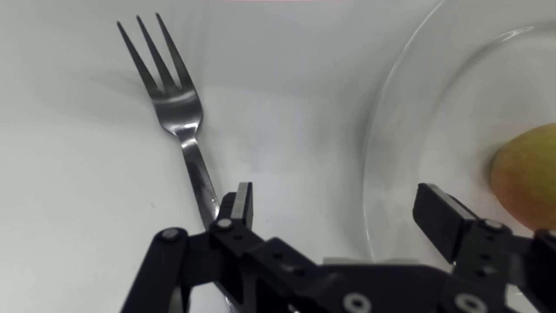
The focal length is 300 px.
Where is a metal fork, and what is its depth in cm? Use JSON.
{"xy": [178, 108], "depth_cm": 16.8}
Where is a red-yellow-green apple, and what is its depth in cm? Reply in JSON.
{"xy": [527, 176], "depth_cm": 16.3}
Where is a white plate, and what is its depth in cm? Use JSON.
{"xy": [390, 135], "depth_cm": 18.2}
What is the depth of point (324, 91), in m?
0.180
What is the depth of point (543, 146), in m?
0.162
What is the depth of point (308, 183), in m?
0.187
